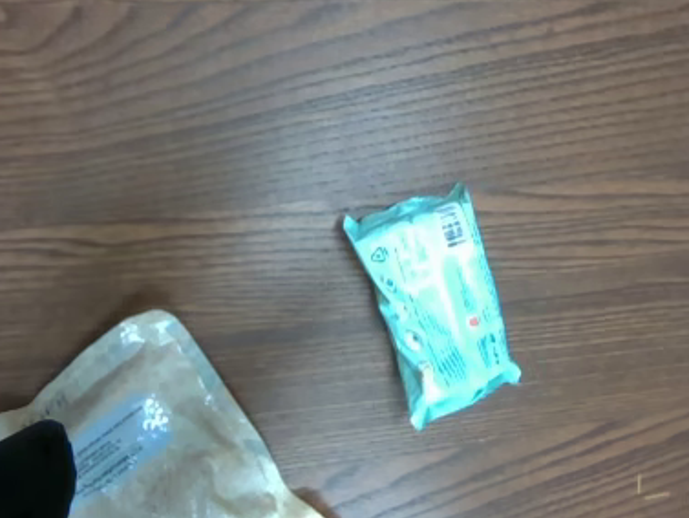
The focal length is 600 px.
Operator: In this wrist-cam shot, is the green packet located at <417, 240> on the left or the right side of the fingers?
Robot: Right
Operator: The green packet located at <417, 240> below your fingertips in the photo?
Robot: No
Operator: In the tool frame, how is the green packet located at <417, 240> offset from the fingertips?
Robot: 0.025 metres right, 0.077 metres down, 0.240 metres forward
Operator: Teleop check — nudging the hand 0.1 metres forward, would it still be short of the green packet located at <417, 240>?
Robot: Yes
